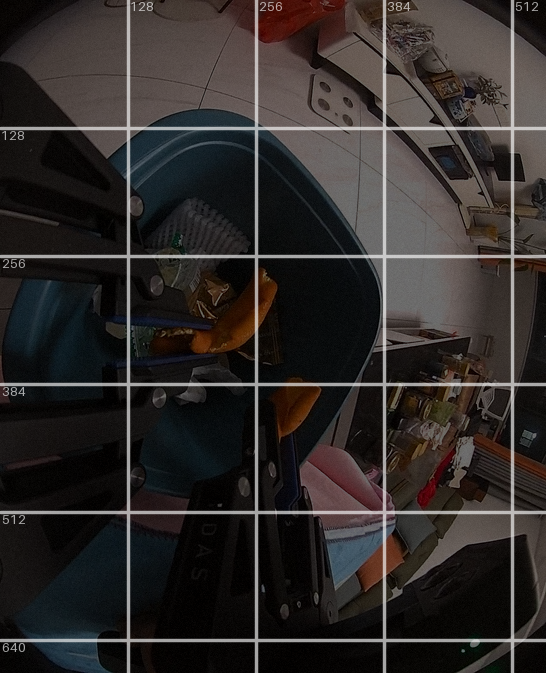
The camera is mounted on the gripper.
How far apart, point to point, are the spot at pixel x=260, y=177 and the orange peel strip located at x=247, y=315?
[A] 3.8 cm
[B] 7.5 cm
B
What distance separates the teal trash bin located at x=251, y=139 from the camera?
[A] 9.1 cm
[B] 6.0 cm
A
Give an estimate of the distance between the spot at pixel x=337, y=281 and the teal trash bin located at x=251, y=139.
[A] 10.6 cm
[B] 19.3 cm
A
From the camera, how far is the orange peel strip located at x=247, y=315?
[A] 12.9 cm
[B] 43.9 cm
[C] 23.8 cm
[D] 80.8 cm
A
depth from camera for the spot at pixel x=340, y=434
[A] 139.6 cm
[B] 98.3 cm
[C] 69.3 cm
C
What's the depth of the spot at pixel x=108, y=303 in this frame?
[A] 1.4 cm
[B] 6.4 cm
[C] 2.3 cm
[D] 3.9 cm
B
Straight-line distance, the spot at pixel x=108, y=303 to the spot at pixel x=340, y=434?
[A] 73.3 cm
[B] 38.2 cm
A
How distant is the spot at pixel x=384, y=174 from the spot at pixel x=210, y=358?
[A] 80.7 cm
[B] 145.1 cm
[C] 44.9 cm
B
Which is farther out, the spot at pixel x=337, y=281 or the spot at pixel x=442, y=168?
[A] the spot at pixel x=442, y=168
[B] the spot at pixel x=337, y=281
A
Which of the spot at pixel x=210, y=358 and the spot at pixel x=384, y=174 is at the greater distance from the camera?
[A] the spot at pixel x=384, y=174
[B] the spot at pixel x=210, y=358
A
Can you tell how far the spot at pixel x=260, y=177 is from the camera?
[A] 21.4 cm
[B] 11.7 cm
B
